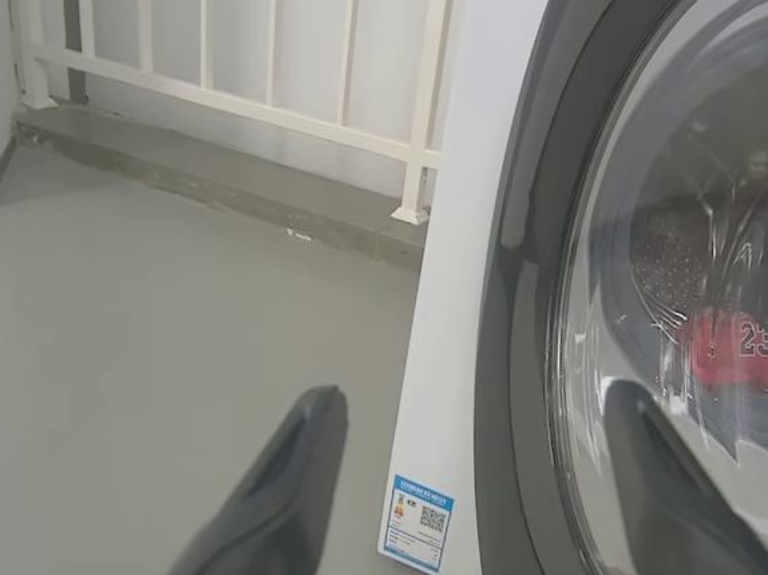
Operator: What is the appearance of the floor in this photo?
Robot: The floor is a smooth, plain grey surface.
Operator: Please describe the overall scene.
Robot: A white front-loading washing machine with a dark-rimmed round door stands on the right, with a red item visible through the glass. To the left is an open area of grey floor, bordered at the back by a low ledge with a white railing. Two dark gripper fingers extend into view from the bottom edge.
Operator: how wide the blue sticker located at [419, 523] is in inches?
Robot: approx. 2.9 inches
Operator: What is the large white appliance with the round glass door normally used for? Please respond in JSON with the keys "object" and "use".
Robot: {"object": "washing machine", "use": "washing laundry"}
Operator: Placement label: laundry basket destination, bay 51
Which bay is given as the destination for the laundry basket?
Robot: Bay 51
